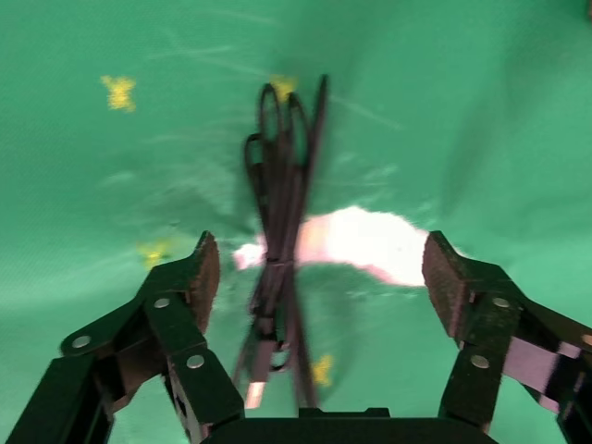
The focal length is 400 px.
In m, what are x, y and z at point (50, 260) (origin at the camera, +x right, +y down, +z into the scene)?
(-0.106, 0.017, 0.173)

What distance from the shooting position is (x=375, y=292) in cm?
18.3

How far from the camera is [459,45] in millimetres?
174

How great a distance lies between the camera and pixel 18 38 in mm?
163

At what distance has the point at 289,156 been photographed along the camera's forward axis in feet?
0.549

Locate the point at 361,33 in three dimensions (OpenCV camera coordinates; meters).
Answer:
(0.027, -0.079, 0.171)

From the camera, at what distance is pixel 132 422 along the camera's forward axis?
18.2cm

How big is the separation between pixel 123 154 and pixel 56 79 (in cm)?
4.0

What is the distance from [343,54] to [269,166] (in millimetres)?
57

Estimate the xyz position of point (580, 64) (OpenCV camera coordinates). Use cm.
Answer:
(12.6, -7.0, 17.8)

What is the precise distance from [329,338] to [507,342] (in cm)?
10.1

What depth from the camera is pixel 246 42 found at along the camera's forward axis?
6.62 inches

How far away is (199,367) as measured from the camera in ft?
0.281

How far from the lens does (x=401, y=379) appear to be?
0.189 meters

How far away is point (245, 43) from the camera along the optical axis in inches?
6.62

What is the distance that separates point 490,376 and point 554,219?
0.437 feet

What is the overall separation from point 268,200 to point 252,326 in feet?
0.175

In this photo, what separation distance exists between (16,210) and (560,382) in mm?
202
